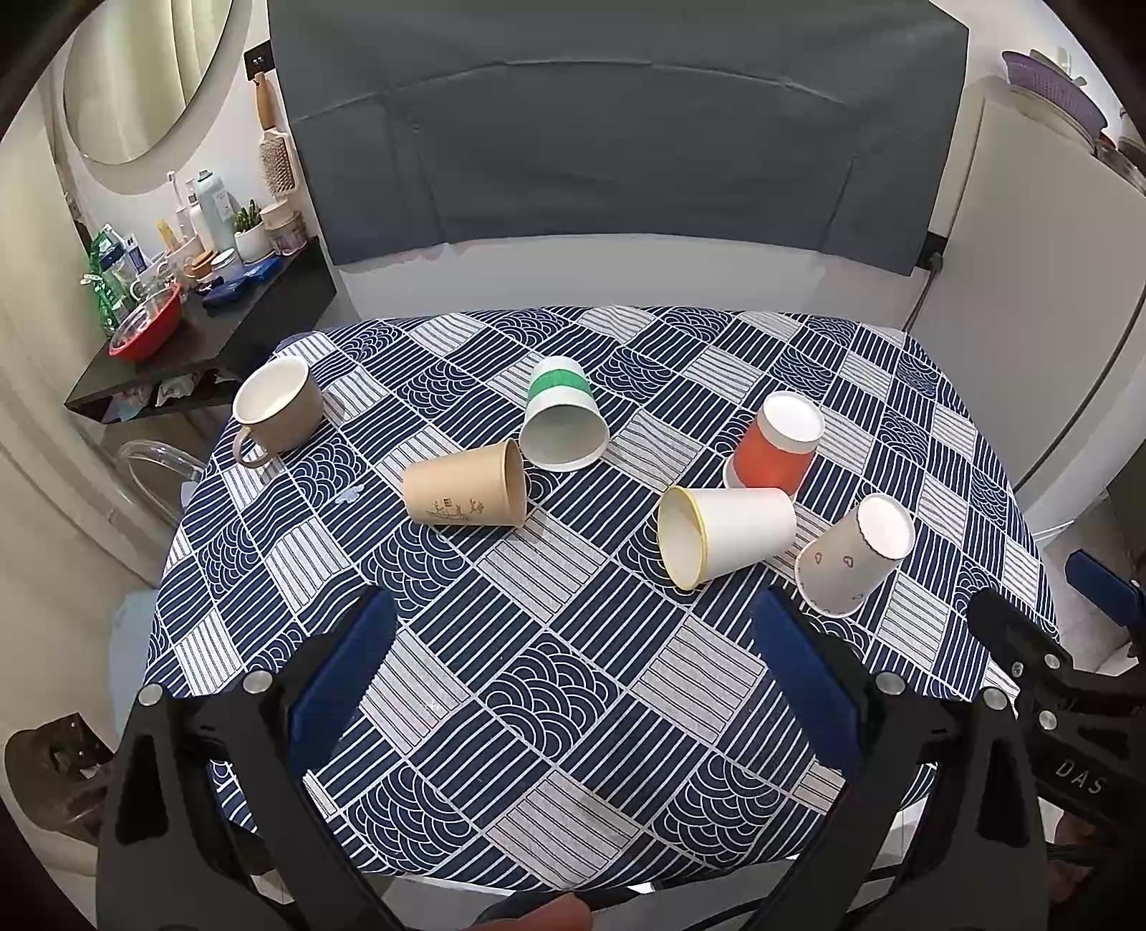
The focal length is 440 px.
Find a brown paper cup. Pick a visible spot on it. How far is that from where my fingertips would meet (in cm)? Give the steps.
Where the fingertips would meet: pixel (570, 581), depth ≈ 13.1 cm
Brown paper cup: pixel (475, 486), depth ≈ 30.6 cm
Ahead = object depth - fingertip depth = 30.6 - 13.1 = 17.5 cm
Right of the fingertips ≈ -6.7 cm
Down from the fingertips ≈ -2.1 cm
Total distance = √(ahead² + right² + down²) = √(17.5² + (-6.7)² + (-2.1)²) = 18.9 cm
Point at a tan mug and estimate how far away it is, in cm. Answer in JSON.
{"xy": [292, 409], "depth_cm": 36.3}
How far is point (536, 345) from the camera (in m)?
0.49
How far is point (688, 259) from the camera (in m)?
0.69
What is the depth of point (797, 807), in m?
0.20
